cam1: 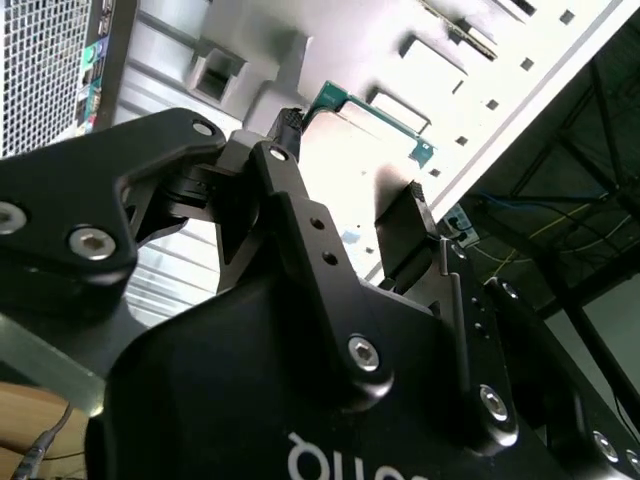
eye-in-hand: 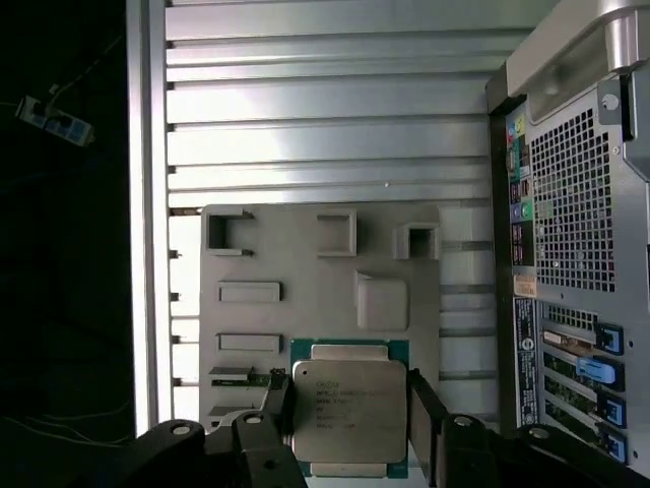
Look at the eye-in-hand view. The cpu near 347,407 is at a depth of 5.9 inches.
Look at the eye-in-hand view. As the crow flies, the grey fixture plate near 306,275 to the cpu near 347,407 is 8.7 inches.
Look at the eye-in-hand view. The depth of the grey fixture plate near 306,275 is 14.4 inches.
